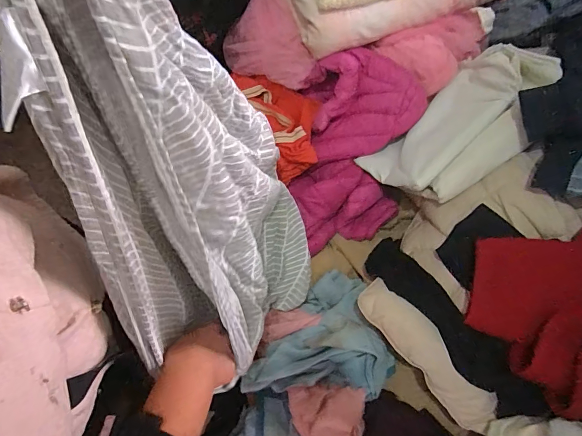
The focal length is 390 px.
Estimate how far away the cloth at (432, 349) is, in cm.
59.2
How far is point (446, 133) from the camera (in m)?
0.633
